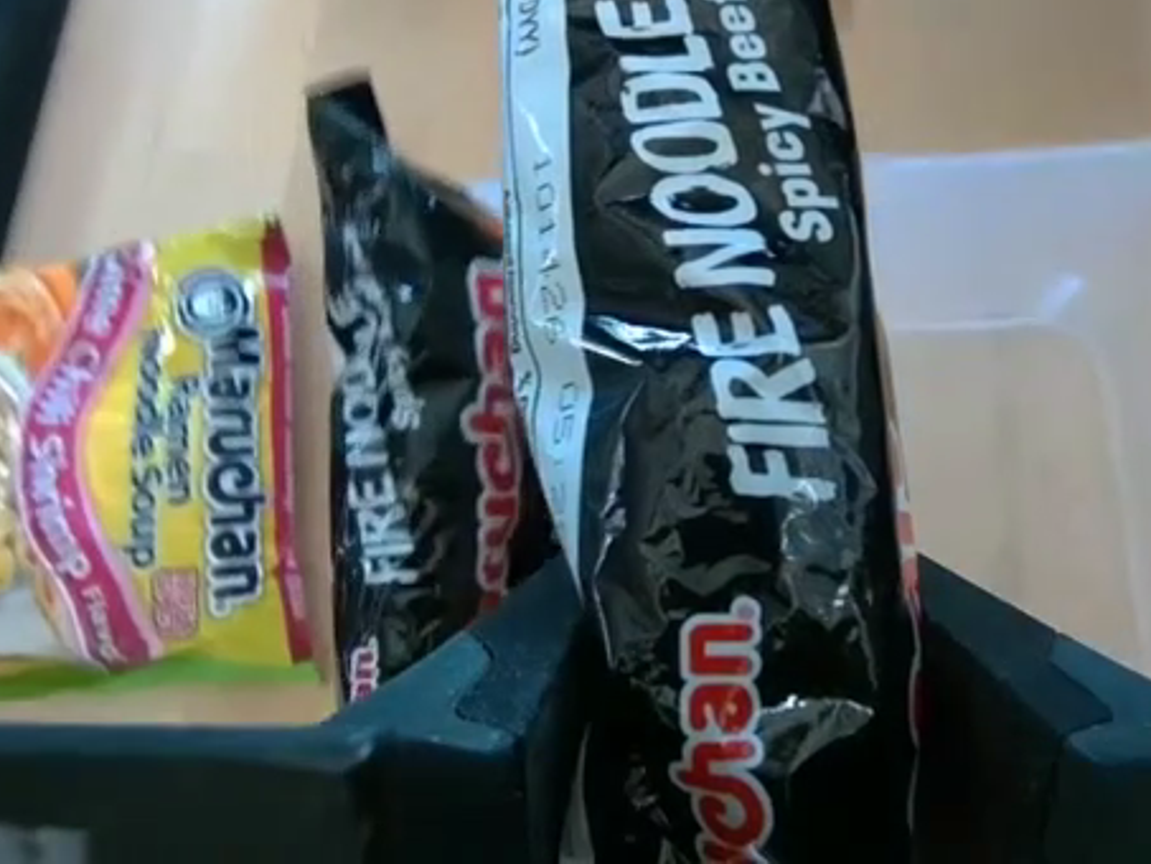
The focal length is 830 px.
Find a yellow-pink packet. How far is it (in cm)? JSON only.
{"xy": [100, 468], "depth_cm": 22.3}
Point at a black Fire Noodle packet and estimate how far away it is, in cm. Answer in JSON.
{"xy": [684, 384], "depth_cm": 7.4}
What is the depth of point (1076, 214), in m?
0.25
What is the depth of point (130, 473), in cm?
22.3
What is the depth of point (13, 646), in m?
0.22
